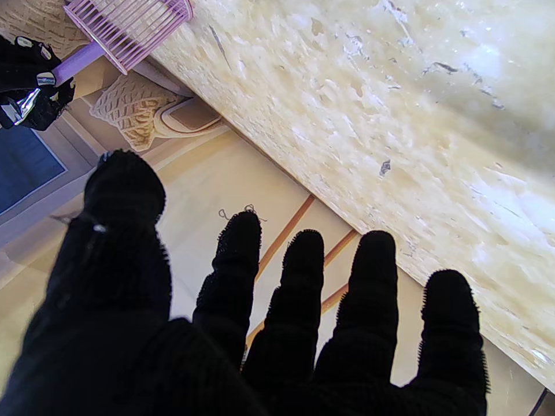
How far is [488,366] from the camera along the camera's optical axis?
1.371 ft

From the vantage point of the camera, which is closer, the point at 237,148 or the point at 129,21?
the point at 129,21

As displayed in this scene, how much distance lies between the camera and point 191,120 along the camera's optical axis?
657mm

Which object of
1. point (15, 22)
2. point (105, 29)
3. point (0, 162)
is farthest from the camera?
point (15, 22)

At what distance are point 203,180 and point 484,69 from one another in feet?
1.589

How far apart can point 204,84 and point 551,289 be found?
0.513 metres

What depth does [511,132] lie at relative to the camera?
6.27 inches

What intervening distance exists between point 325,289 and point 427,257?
6.12 inches

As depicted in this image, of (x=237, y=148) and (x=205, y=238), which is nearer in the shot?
(x=205, y=238)

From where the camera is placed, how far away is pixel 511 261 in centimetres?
24.3

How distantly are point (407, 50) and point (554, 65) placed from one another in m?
0.065

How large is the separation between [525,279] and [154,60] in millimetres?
779

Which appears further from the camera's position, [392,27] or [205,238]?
[205,238]

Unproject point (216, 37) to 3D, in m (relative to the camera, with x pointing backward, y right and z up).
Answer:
(-0.341, -0.066, 0.185)

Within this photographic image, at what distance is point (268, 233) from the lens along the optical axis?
1.690 feet

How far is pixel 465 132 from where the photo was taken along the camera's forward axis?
18.1 cm

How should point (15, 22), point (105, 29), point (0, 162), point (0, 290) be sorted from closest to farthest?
point (105, 29), point (0, 290), point (0, 162), point (15, 22)

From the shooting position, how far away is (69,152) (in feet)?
2.033

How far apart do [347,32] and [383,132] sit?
0.260 feet

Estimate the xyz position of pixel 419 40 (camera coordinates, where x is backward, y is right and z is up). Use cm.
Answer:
(-15.9, 6.9, 8.2)

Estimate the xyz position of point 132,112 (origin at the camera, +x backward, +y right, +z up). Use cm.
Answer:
(-67.5, -31.8, 20.8)

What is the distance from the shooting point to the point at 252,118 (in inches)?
18.40

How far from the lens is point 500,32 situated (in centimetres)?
12.8
